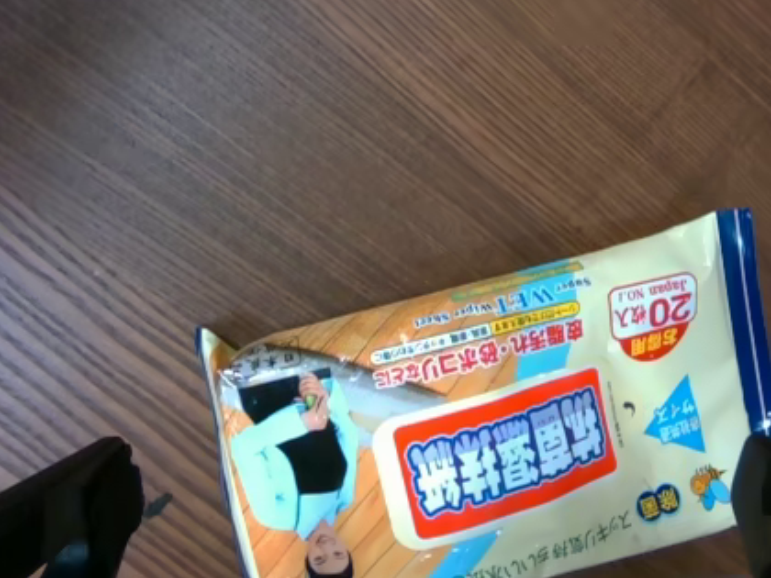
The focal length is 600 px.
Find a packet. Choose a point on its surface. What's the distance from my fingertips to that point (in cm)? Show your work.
Where the fingertips would meet: pixel (432, 470), depth ≈ 9.5 cm
Packet: pixel (483, 433), depth ≈ 21.4 cm
Ahead = object depth - fingertip depth = 21.4 - 9.5 = 11.9 cm
Right of the fingertips ≈ 1.7 cm
Down from the fingertips ≈ 2.9 cm
Total distance = √(ahead² + right² + down²) = √(11.9² + 1.7² + 2.9²) = 12.4 cm
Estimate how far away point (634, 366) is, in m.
0.238
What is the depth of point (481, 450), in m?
0.214
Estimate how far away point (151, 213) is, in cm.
22.4
